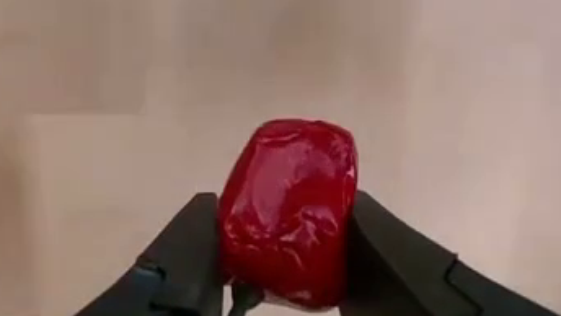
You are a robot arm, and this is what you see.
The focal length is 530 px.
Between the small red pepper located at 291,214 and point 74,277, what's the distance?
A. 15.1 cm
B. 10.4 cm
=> A
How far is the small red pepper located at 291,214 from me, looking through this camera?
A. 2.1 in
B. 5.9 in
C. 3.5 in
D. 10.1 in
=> C
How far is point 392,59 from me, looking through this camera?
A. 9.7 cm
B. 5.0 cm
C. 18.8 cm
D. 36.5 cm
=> C
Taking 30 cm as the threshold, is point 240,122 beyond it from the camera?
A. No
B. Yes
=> A
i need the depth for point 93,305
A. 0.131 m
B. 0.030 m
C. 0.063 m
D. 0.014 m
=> C
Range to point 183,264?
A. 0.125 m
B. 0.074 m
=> B
